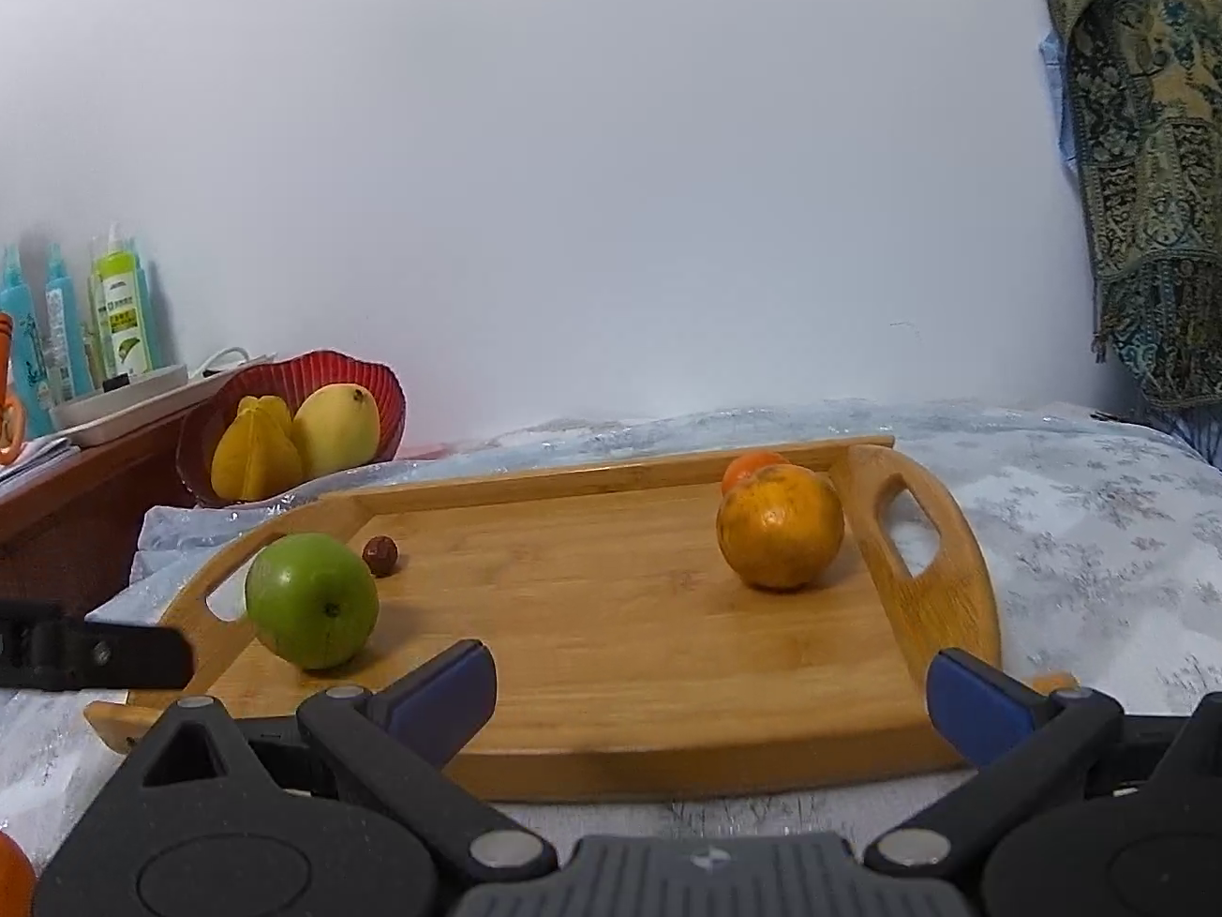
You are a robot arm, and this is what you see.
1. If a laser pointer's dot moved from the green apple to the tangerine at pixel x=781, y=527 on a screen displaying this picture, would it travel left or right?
Right
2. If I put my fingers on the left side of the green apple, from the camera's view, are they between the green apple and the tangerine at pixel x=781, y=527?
No
